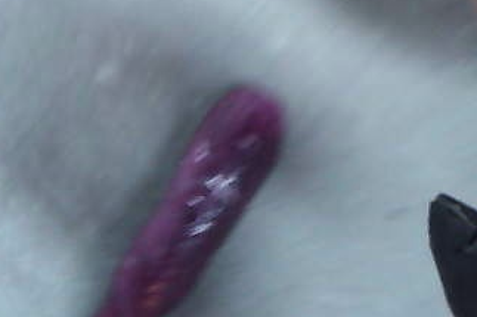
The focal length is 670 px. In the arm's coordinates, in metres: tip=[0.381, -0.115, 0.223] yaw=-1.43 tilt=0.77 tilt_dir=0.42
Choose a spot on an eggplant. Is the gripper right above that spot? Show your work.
Eggplant: pixel (232, 151)
Spot straight below the gripper: (320, 295)
Offset right in the image ≈ -0.033 m
Offset up in the image ≈ 0.064 m
Image right, in the arm's axes = (cos(yaw), sin(yaw)) = (cos(-1.43), sin(-1.43)) = (0.140, -0.990)
Image up, in the arm's axes = (-sin(yaw), cos(yaw)) = (0.990, 0.140)
Move = offset right * image right + offset up * image up = -0.033 * (0.140, -0.990) + 0.064 * (0.990, 0.140) = (0.059, 0.042) m
Goal = tip + move = (0.381, -0.115) + (0.059, 0.042) = (0.440, -0.073) m
Length of the move = sqrt(0.059^2 + 0.042^2) = 0.072 m
Lined up (within 0.02 m)? 0.072 >= 0.02, so no
